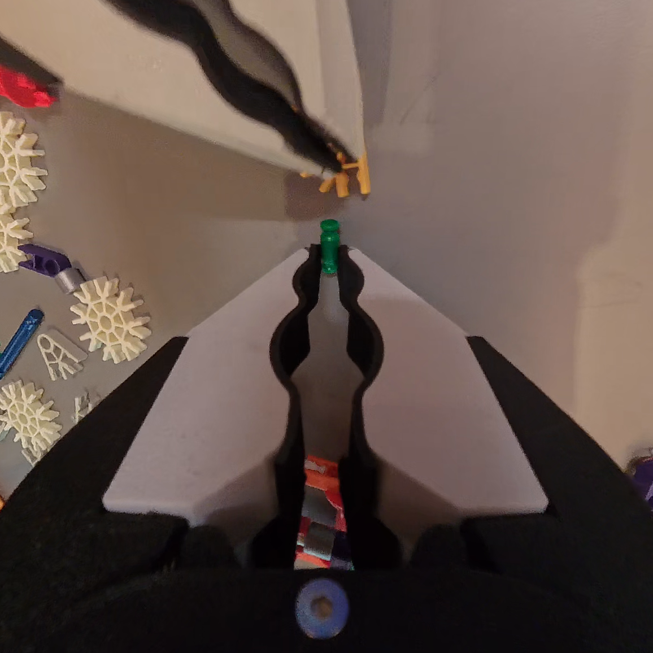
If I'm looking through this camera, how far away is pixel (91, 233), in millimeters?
187
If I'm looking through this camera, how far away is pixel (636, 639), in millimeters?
53
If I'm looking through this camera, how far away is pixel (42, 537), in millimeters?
62
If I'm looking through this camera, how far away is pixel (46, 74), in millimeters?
81
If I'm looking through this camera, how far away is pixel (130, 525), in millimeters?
63
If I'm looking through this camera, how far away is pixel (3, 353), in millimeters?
226
